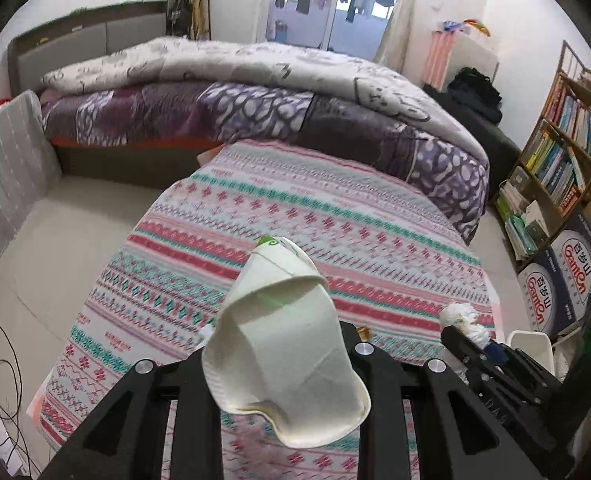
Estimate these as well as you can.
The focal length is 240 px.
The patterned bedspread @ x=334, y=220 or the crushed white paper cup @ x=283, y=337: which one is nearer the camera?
crushed white paper cup
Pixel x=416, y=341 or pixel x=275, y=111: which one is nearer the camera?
pixel x=416, y=341
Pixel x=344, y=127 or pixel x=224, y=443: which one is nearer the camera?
pixel x=224, y=443
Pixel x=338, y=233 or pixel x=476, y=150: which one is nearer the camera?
pixel x=338, y=233
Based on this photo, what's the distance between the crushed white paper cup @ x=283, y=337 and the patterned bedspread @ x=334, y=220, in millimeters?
309
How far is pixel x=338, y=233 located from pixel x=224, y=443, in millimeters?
308
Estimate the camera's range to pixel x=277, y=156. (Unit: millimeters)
460
